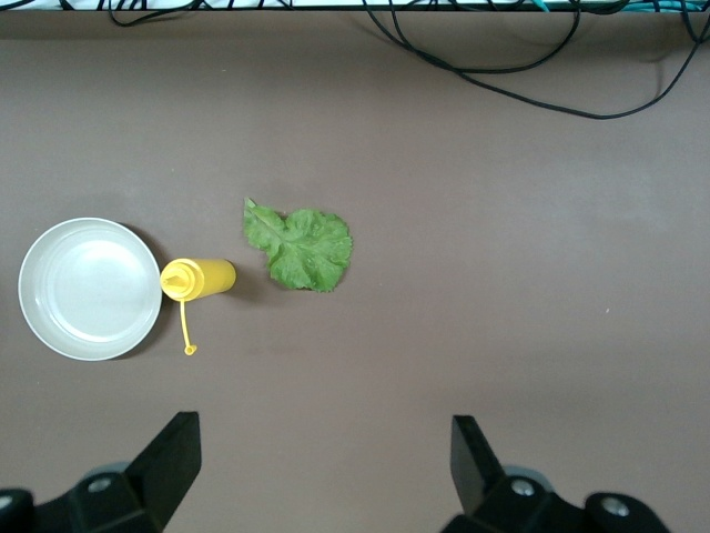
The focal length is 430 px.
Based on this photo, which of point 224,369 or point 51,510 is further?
point 224,369

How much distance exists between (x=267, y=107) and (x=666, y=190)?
57.7cm

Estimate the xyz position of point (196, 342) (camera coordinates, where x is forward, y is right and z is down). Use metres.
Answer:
(0.613, -0.230, 0.106)

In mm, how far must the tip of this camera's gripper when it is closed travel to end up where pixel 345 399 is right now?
469

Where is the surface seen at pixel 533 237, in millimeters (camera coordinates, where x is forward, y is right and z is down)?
(608, 249, -44)

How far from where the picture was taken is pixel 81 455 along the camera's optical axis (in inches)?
24.33

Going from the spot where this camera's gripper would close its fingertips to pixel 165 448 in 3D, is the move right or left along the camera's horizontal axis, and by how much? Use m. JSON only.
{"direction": "left", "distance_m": 0.045}

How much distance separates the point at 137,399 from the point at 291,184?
38.0 centimetres

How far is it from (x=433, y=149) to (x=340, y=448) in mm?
447

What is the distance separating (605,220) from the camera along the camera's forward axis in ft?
1.990

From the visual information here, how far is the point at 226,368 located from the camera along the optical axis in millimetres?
614

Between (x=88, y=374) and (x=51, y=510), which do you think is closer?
(x=51, y=510)

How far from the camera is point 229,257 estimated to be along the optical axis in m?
0.610

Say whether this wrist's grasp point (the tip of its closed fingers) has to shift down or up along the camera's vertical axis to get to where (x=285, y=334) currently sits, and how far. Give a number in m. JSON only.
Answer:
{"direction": "down", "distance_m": 0.035}

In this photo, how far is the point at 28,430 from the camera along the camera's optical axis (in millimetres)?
617

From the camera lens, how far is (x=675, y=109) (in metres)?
0.602

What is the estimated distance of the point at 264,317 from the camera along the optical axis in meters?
0.612

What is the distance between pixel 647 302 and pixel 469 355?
266mm

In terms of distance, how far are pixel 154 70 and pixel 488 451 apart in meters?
0.668

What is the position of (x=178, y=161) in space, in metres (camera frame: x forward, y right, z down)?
(0.606, -0.255, -0.151)

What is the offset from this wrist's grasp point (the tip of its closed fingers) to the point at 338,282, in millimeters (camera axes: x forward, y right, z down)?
(447, -16, -40)

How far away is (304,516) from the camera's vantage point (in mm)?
620

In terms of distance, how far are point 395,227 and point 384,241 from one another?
0.026m

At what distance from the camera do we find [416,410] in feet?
2.016

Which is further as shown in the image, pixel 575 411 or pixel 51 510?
pixel 575 411
